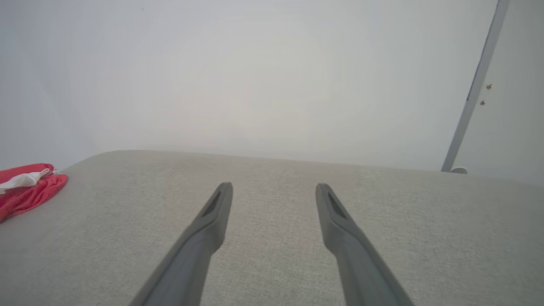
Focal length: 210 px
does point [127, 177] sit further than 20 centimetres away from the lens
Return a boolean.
true
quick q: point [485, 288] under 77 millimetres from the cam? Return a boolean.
false
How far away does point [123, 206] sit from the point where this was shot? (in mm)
Depth: 324 millimetres.
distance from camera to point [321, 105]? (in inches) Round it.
20 inches.
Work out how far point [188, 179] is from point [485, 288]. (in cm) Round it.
41 centimetres or so.
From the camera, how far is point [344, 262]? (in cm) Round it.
Around 7 centimetres.
